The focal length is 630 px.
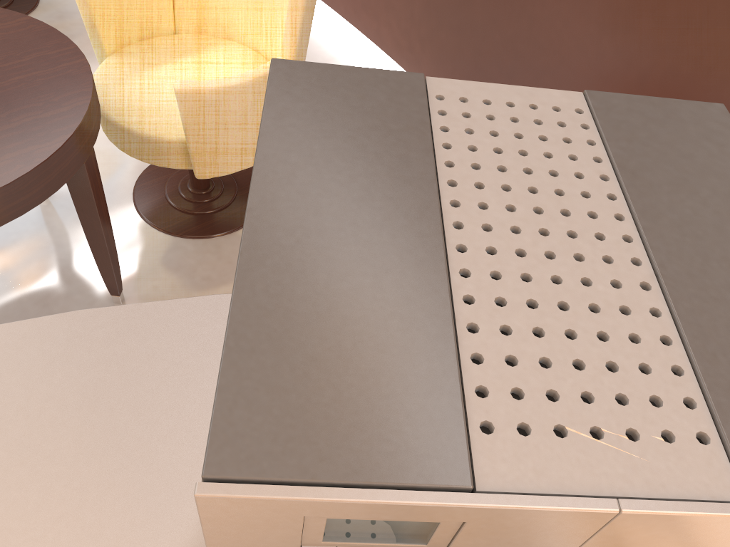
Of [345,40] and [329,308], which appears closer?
[329,308]

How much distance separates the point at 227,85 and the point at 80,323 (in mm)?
1150

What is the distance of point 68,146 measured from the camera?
142 centimetres

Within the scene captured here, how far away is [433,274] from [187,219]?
2070mm

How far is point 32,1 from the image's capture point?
9.88 ft

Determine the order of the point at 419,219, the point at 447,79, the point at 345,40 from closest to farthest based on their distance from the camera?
the point at 419,219, the point at 447,79, the point at 345,40

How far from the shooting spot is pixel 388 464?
0.67ft

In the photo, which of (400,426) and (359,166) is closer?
(400,426)

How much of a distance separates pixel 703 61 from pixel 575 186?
5.09 ft

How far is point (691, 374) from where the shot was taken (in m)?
0.24

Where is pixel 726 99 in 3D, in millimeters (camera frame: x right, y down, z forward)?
(884, -426, 1544)

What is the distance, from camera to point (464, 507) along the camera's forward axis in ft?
0.65

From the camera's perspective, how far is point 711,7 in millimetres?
1528

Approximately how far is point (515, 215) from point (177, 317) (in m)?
0.44

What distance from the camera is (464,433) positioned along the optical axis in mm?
215

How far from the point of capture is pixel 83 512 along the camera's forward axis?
507 mm

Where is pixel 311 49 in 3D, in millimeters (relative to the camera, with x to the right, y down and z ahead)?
(-255, -1078, 3038)

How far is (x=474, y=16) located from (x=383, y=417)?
2383 mm

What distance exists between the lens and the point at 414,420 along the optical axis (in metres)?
0.22

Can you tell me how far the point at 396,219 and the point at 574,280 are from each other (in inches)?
3.2

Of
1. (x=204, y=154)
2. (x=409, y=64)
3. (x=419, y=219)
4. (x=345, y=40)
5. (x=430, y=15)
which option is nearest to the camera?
(x=419, y=219)

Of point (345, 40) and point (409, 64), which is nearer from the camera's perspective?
point (409, 64)

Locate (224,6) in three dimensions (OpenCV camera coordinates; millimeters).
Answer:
(-467, -885, 2095)
